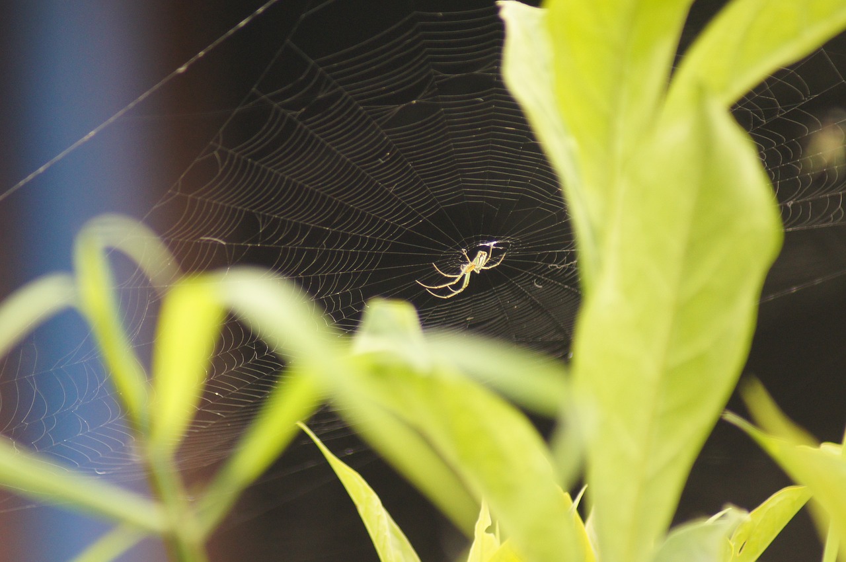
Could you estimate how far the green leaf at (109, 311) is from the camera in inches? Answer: about 7.8 inches
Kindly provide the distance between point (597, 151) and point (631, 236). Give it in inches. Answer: about 1.7 inches
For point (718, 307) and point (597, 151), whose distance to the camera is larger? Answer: point (597, 151)
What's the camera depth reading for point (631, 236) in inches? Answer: about 5.5 inches
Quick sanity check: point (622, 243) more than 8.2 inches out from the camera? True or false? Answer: false
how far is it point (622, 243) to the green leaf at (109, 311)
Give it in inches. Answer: about 5.1 inches
